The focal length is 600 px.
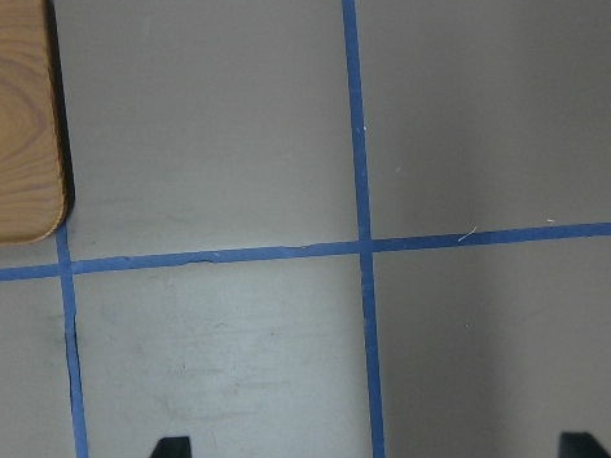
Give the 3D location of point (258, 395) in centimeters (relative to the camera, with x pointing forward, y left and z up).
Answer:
(48.4, 3.8, -13.4)

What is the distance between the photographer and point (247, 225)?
1.565 ft

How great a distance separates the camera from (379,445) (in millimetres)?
480

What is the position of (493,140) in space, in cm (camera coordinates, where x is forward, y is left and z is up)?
(46.1, -14.6, 6.9)

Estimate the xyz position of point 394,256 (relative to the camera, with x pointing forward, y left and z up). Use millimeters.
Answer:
(471, -70, -22)

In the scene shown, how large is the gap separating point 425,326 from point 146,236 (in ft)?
0.764

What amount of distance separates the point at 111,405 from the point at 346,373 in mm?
192

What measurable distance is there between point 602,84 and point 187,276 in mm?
357

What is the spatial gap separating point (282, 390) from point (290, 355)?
2.9 centimetres

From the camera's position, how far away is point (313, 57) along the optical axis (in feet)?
1.530

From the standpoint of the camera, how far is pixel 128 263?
48.5cm

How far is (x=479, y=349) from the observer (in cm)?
47.0

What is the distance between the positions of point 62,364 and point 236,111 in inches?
9.76

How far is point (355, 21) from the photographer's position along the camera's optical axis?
0.463 meters

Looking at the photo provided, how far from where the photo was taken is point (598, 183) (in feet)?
1.500

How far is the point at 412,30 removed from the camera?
1.510ft

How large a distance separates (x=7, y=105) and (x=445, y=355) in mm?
399

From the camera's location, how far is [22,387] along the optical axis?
49.6 centimetres
